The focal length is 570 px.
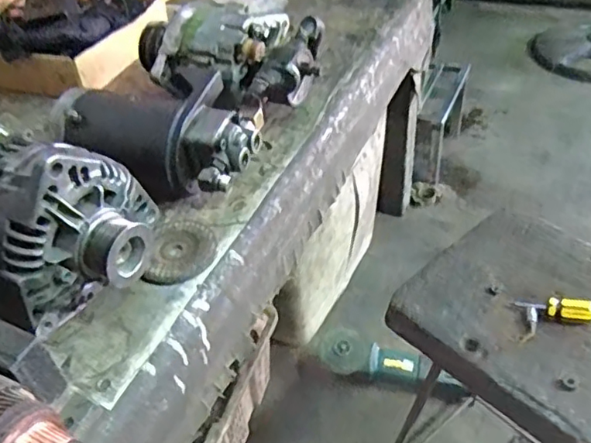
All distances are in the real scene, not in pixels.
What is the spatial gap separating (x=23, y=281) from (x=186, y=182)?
23.2 cm

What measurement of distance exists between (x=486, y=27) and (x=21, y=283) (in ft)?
7.12

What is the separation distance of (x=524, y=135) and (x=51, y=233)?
1551 mm

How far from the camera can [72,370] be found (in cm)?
52.7

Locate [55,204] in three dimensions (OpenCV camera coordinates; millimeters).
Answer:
(-210, -15, 491)

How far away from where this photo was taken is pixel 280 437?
1041mm

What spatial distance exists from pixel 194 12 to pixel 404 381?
750 millimetres

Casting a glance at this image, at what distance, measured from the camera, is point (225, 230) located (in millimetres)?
660

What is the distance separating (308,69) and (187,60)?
0.16 metres

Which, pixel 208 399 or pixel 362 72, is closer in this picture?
pixel 208 399

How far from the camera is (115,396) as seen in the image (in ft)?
1.65

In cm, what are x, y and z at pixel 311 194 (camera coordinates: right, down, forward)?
(2.2, -3.7, 78.9)

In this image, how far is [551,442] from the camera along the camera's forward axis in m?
0.55

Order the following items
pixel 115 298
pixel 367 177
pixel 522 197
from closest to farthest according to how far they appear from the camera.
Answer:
1. pixel 115 298
2. pixel 367 177
3. pixel 522 197

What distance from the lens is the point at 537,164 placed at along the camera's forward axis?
5.458ft

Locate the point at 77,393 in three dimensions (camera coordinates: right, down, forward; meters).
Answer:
(-0.188, 0.149, 0.487)

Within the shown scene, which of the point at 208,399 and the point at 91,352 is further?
the point at 208,399

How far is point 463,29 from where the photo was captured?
224.0 centimetres

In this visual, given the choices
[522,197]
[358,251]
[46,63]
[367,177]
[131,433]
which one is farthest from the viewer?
[522,197]

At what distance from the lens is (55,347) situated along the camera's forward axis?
0.54 m

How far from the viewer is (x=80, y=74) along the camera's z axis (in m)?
0.87

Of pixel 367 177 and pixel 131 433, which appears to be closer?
pixel 131 433

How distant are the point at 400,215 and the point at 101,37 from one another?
0.84 m
